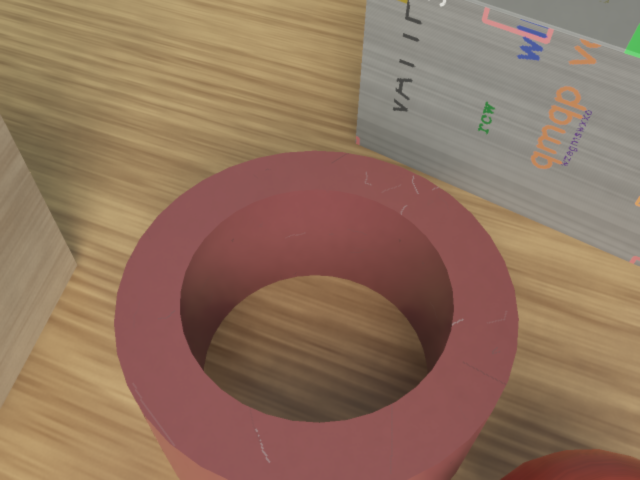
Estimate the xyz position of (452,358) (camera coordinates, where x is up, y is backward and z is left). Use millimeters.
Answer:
(-31, -162, -34)

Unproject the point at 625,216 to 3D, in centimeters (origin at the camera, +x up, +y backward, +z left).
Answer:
(0.9, -22.7, -11.1)

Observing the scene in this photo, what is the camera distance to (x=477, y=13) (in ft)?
0.667

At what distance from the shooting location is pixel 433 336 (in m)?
0.201

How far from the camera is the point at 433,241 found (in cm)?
18.5

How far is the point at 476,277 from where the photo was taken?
17.8cm

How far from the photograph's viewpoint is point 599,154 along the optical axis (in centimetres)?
21.5

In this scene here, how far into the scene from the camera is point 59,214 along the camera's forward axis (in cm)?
25.2

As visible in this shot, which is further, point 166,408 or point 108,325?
point 108,325

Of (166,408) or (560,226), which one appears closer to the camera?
(166,408)

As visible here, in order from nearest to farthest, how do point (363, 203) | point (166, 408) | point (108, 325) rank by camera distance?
1. point (166, 408)
2. point (363, 203)
3. point (108, 325)

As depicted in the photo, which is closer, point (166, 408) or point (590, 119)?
point (166, 408)

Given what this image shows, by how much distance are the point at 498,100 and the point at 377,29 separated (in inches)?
2.01

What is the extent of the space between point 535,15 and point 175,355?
15.0 centimetres

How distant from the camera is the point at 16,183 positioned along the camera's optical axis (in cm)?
19.0

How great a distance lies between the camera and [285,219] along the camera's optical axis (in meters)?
0.207

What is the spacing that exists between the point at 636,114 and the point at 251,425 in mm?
151

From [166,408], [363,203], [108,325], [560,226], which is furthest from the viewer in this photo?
[560,226]

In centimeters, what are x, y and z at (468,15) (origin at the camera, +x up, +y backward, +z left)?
(7.4, -20.6, -4.9)

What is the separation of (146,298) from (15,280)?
2.17 inches

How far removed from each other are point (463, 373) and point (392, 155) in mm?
132

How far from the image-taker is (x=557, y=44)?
19.6 centimetres

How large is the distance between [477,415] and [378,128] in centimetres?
14.4
